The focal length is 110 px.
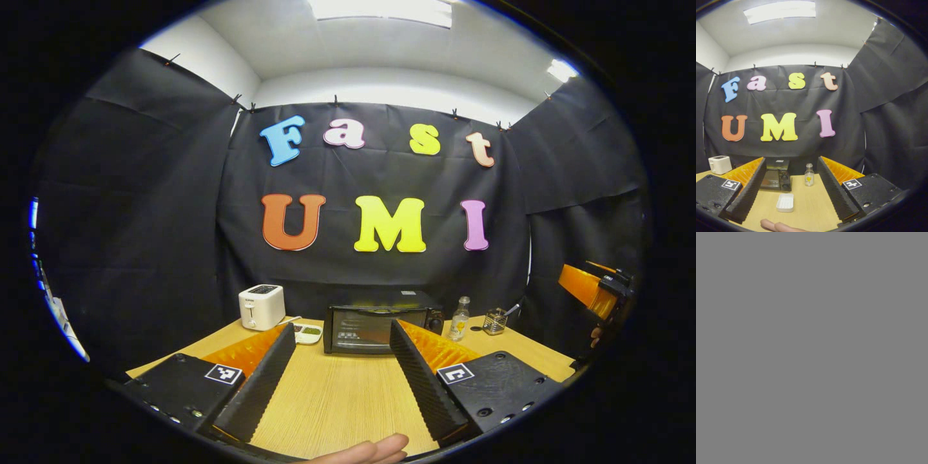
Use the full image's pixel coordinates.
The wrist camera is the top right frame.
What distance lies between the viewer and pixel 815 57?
1611 millimetres

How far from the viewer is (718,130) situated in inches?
28.57

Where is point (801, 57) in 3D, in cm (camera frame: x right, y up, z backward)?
(-12.1, 117.7, -156.8)

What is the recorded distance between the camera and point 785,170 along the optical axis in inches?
18.42

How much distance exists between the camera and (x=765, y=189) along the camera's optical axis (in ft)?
1.468

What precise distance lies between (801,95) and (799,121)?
0.318 meters

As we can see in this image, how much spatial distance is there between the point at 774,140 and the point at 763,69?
0.971 metres

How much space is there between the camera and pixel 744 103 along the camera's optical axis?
2.974 feet

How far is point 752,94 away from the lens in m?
0.959

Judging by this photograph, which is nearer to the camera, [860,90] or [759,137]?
[759,137]

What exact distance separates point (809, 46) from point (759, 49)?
41.61 inches

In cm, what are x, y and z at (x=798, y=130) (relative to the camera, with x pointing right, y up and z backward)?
(-12.3, -14.9, -95.4)

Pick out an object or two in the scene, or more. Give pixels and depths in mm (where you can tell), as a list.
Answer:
- ridged white tray (785, 203)
- oven (776, 179): 461 mm

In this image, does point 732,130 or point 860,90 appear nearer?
point 732,130

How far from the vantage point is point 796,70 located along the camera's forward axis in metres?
1.147

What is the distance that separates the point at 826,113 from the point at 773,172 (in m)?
0.768

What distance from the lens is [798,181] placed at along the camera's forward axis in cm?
63.3
